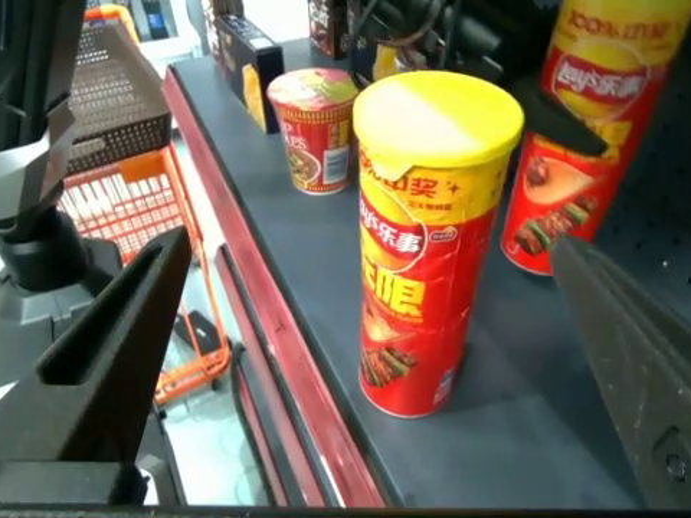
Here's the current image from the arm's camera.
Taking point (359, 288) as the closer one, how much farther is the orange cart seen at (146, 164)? Approx. 39.3 cm.
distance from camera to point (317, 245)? Approx. 46.7 cm.
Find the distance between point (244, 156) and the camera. Approx. 59.9 cm.
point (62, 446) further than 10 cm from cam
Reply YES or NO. NO.
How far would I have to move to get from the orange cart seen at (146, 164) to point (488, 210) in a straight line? Approx. 74.8 cm.
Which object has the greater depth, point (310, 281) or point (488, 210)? Point (310, 281).
